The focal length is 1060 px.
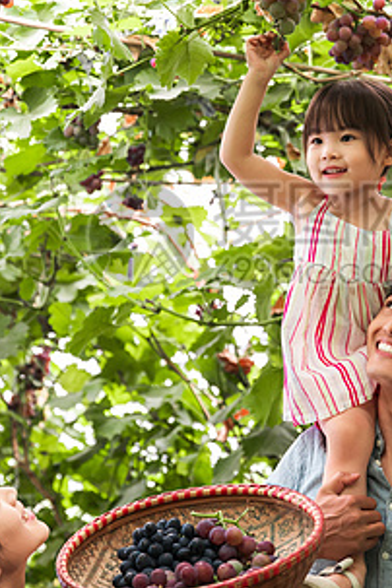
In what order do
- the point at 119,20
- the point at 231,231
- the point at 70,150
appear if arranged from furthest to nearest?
the point at 231,231, the point at 70,150, the point at 119,20

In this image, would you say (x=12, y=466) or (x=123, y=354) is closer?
(x=123, y=354)

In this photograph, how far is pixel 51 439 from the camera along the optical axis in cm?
408

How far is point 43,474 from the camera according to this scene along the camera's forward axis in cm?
398

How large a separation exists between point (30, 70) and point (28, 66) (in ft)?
0.08

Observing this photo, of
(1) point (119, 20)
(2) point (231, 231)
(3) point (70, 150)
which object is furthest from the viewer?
(2) point (231, 231)

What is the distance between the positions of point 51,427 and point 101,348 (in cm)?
76

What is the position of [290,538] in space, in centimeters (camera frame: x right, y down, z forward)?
(13, 34, 148)

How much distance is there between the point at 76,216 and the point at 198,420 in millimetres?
719

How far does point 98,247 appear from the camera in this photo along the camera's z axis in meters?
3.13

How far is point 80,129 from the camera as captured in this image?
2654 mm

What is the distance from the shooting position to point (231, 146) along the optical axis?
1.86 metres

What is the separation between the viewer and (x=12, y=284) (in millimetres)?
3521

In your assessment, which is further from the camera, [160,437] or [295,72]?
[160,437]

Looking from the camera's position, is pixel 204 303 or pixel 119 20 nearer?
pixel 119 20

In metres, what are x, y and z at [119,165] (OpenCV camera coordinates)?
(-0.21, -0.36, 2.99)

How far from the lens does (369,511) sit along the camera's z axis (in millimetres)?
1572

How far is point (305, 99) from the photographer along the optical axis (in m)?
2.50

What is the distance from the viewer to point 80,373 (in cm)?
336

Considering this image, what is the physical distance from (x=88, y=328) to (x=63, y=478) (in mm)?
1091

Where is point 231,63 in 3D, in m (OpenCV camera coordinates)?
(0.09, -0.60, 2.73)

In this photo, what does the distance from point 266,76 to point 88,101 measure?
0.71 metres

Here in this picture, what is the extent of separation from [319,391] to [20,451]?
244cm
